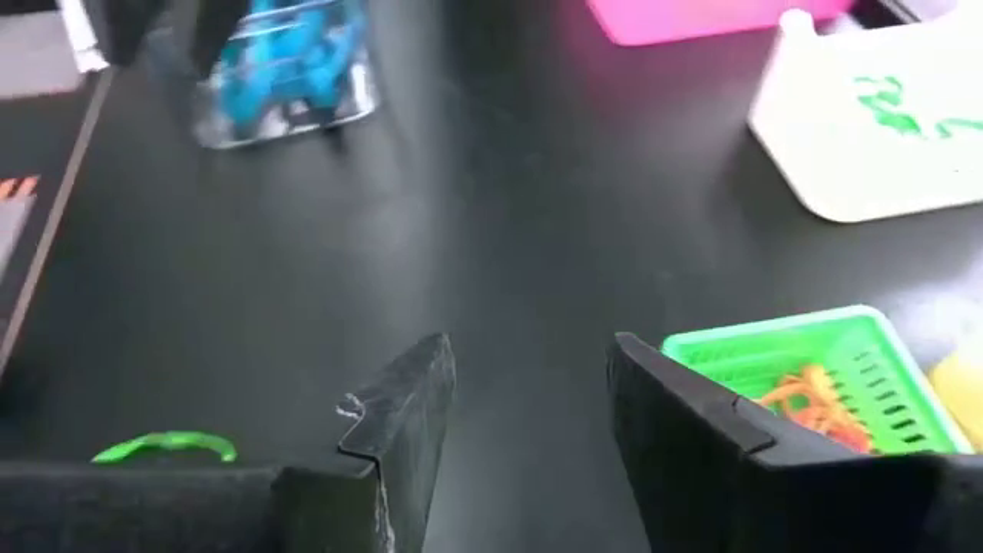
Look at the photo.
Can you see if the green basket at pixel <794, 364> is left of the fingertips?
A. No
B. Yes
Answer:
A
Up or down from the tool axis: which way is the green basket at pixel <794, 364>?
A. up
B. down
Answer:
B
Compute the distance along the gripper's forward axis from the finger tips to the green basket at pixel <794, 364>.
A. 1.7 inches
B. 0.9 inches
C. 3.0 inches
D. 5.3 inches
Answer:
D
